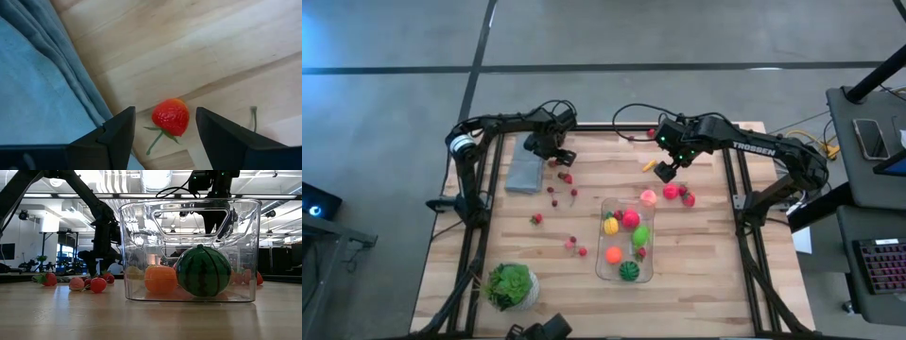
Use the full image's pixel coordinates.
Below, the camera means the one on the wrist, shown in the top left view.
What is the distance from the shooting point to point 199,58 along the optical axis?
0.329 feet

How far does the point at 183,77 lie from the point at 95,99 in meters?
0.062

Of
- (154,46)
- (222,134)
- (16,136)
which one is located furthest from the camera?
(16,136)

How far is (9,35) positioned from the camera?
74 mm

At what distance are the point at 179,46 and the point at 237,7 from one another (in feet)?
0.128

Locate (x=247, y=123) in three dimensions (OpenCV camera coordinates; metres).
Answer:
(0.074, 0.028, 0.118)

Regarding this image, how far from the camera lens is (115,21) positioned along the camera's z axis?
94mm

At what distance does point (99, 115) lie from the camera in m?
0.104

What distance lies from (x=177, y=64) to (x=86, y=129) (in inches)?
3.15

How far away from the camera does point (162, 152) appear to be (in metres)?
0.133

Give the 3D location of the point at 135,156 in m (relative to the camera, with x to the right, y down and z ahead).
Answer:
(-0.014, 0.063, 0.135)

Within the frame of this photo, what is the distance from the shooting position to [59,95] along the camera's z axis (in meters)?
0.097

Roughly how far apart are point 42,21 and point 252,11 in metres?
0.117

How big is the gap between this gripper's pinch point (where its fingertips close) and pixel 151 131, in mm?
26

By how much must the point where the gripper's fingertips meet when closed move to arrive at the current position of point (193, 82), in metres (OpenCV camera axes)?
(0.019, -0.022, -0.003)

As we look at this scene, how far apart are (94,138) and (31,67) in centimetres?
6.1

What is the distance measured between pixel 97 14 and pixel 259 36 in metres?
0.101

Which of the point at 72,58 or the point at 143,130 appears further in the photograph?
the point at 143,130

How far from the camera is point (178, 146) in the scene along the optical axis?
0.130 m

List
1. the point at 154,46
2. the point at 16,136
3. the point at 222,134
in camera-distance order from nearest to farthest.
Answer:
the point at 222,134 < the point at 154,46 < the point at 16,136

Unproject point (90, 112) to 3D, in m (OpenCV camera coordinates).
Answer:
(-0.042, 0.018, 0.102)

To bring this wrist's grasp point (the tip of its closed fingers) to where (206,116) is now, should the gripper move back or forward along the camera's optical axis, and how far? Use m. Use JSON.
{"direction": "back", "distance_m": 0.020}

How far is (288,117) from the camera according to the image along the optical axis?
0.375 ft

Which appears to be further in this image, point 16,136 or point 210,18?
point 16,136

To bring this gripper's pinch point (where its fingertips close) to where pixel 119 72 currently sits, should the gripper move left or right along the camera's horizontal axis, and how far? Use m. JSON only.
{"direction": "left", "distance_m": 0.033}

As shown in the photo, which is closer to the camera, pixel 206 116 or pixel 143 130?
pixel 206 116

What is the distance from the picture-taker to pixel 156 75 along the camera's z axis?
0.106m
